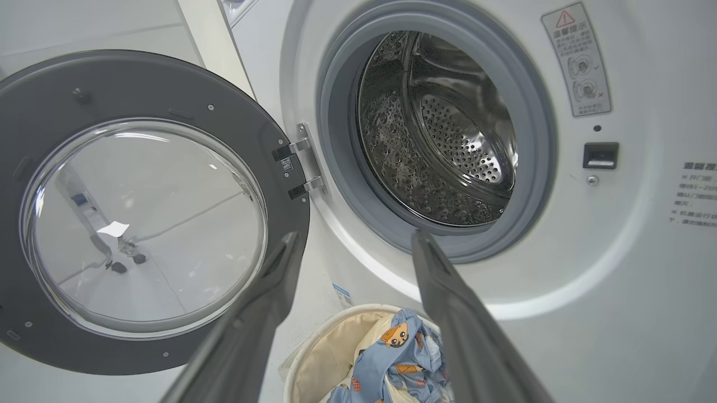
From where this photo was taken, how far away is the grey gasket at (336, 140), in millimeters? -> Approximately 466 millimeters
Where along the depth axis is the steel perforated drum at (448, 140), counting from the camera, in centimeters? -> Approximately 69.9 centimeters
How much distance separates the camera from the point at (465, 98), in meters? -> Approximately 0.626 meters
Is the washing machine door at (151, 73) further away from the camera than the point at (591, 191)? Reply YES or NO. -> YES
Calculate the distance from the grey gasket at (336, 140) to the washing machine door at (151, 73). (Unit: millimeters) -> Approximately 264 millimeters
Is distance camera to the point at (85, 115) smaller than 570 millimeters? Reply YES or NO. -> YES
